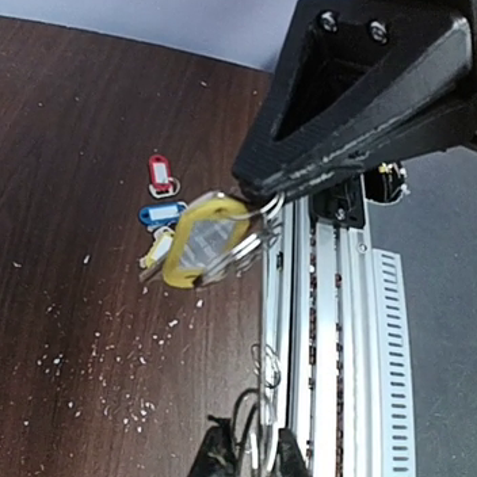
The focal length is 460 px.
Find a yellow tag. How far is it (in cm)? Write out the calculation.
Position in the image: (210, 229)
Edges: (180, 217), (217, 257)
Apparent span = sqrt((217 - 180)^2 + (257 - 217)^2) = 54 px
Real span ≈ 1.6 cm
Distance = focal length * real span / apparent span = 460 * 1.6 / 54 = 13.6 cm
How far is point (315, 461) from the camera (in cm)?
36.6
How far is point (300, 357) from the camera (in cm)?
42.1
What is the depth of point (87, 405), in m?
0.34
